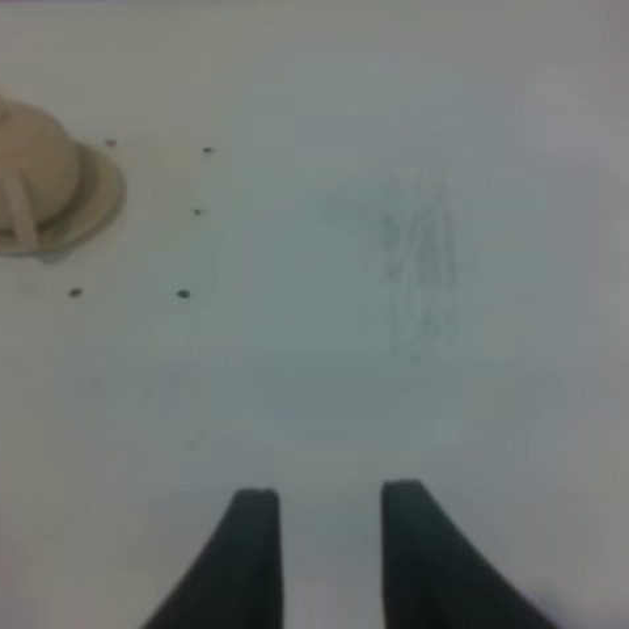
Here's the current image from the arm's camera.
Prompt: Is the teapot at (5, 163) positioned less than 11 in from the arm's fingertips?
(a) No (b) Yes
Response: (a) No

